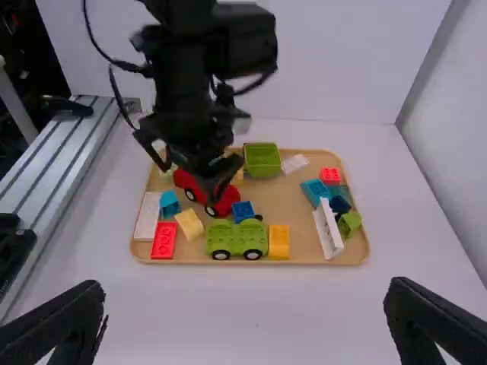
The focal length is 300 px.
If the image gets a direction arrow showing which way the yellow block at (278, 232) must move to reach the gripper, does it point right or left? Left.
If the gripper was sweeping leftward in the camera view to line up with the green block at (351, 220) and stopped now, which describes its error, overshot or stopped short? Overshot.
